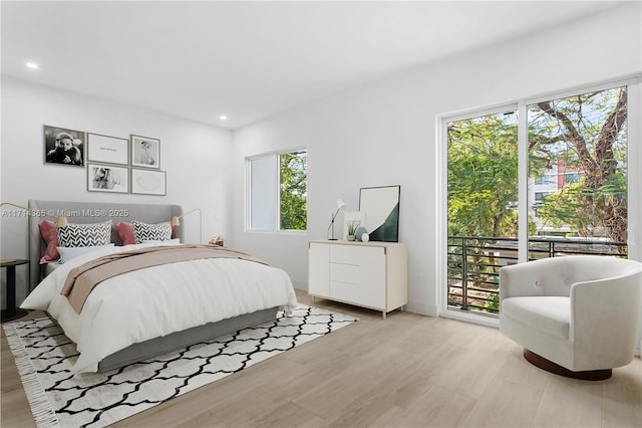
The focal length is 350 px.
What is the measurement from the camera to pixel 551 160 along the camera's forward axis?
9.57 ft

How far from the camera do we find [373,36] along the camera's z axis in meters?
2.95

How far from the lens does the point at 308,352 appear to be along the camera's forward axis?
8.28ft

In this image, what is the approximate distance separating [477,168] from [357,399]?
248 cm

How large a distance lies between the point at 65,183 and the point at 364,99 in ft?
12.1

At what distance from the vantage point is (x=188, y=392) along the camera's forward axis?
1936 millimetres

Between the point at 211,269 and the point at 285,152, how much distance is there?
2729mm

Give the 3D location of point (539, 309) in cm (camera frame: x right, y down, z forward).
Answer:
(140, 61, 221)

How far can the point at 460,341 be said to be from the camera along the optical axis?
9.04ft

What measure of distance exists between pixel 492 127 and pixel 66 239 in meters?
4.50

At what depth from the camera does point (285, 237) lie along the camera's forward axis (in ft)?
16.4

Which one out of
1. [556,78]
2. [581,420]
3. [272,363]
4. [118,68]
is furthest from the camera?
[118,68]

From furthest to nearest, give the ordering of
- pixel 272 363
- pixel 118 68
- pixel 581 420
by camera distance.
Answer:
pixel 118 68 > pixel 272 363 > pixel 581 420

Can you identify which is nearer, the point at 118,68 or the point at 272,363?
the point at 272,363

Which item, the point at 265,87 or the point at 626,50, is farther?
the point at 265,87

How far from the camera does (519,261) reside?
120 inches

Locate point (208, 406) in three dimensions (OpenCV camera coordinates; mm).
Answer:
(-587, 999, 1794)

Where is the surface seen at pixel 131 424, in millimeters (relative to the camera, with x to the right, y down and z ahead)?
(-897, 997, 1638)

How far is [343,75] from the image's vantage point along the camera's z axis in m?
3.76

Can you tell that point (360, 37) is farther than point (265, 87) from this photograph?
No

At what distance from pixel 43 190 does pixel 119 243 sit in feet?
3.24

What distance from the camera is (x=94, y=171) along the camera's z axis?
14.2 ft

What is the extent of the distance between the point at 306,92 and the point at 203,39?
1.52 meters
